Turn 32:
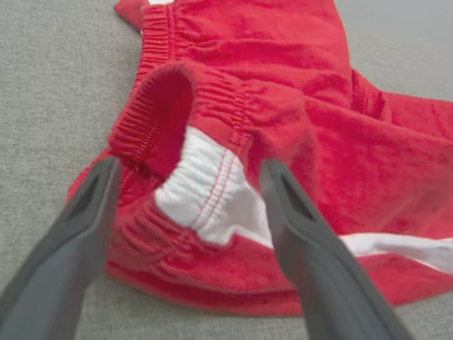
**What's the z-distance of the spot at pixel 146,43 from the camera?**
The depth is 0.193 m.

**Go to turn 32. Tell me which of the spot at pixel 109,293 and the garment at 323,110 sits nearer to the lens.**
Closer: the spot at pixel 109,293

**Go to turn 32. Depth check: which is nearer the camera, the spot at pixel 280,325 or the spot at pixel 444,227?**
I'd say the spot at pixel 280,325.

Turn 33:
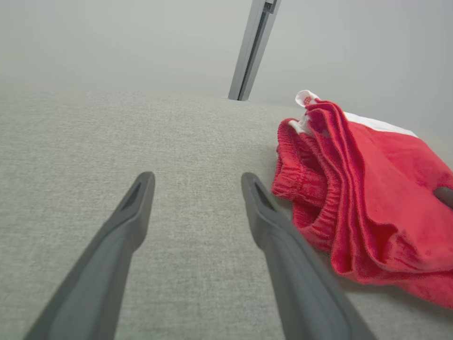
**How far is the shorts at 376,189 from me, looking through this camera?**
About 0.163 m from the camera.

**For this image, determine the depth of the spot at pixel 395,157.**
Looks like 0.226 m.

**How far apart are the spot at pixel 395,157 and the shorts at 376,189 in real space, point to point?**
Best guess: 0.088 m.

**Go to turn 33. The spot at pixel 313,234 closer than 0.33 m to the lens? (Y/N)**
Y

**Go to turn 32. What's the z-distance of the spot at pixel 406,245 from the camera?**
I'd say 0.178 m.

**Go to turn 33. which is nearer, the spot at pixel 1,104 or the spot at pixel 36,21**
The spot at pixel 1,104, by the look of it.

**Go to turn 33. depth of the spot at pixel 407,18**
0.605 m.

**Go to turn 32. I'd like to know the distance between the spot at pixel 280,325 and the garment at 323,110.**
Roughly 0.094 m in a straight line.

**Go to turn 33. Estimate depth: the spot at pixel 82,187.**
0.167 m, roughly.

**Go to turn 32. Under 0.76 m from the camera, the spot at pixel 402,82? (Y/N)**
Y

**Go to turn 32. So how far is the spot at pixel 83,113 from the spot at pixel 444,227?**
0.193 m

